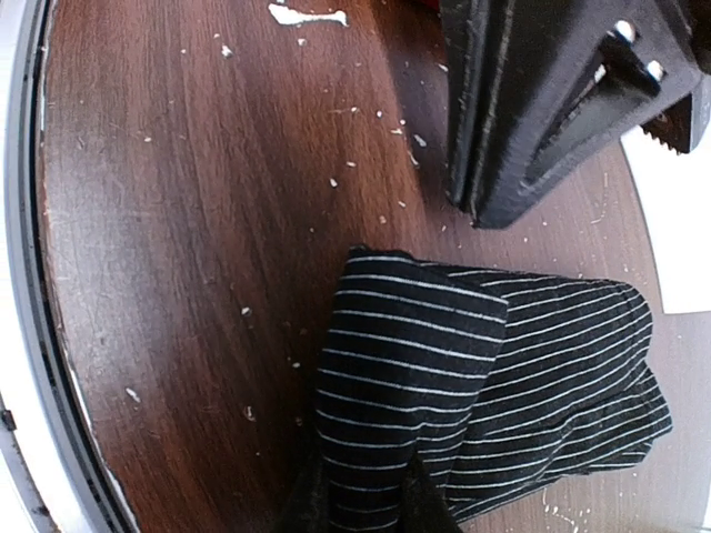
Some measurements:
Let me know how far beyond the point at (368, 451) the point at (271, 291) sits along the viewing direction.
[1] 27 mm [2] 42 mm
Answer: 1
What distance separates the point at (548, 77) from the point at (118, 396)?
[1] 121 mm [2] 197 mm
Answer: 1
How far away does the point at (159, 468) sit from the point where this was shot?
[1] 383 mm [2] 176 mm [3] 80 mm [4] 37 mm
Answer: 3
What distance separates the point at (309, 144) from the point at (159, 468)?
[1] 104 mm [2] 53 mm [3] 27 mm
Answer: 1
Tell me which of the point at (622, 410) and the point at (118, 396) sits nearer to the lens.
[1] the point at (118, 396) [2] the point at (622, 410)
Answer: 1
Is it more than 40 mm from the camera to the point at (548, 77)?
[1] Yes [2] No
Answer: 1
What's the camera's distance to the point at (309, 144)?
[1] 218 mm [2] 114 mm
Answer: 2
